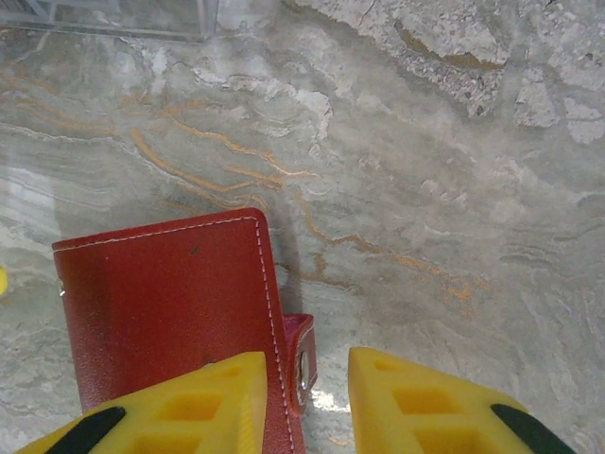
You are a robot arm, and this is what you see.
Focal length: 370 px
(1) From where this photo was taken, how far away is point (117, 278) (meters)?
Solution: I'd say 0.121 m.
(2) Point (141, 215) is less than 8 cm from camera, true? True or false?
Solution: false
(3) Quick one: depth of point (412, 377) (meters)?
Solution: Looks like 0.073 m.
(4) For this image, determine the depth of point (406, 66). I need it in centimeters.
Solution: The depth is 12.9 cm.
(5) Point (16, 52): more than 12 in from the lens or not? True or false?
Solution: false
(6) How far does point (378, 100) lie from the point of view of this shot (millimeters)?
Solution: That's 130 mm.
